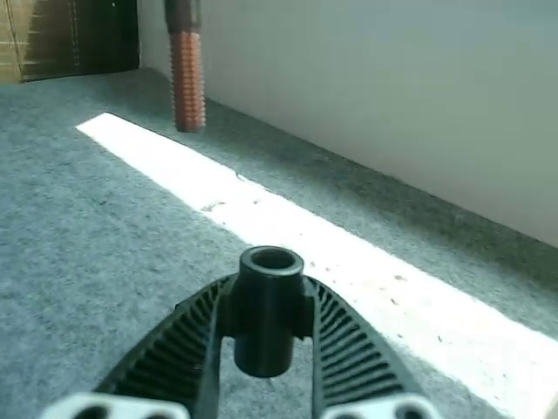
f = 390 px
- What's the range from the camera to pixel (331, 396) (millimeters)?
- 77 millimeters.
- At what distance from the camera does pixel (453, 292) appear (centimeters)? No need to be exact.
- 33 centimeters.
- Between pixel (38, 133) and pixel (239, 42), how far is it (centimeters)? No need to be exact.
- 29 centimeters.
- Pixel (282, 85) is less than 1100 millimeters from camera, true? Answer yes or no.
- Yes.
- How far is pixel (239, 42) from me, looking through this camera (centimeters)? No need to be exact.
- 57 centimeters.
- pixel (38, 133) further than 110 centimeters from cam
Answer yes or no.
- No.
